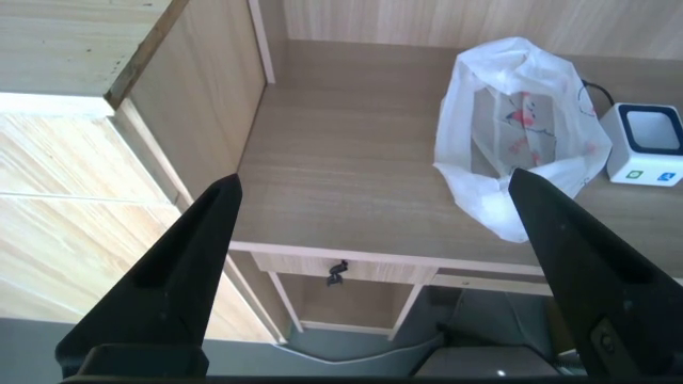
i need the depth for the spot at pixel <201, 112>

40.9 cm

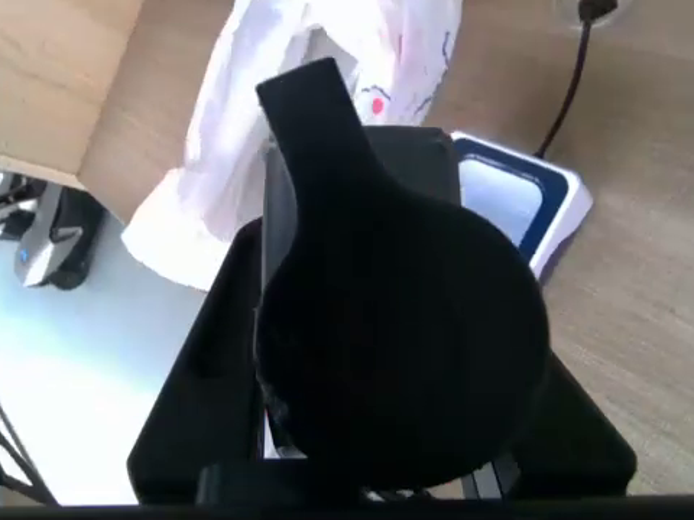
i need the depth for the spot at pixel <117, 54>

65.5 cm

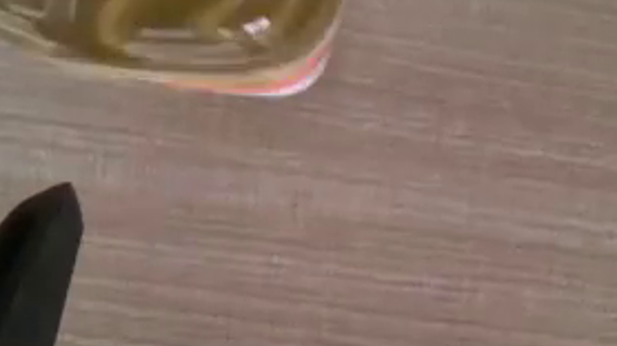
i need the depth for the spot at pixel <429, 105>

22.4 cm

